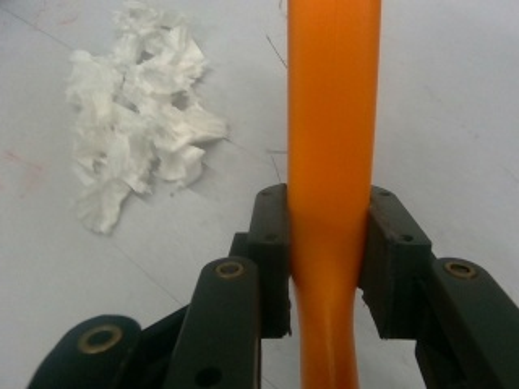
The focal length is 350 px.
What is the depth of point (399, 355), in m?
0.161
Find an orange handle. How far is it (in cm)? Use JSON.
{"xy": [333, 25], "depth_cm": 7.8}
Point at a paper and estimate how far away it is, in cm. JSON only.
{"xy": [145, 123], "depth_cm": 23.5}
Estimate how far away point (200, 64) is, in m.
0.246
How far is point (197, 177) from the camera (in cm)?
21.3
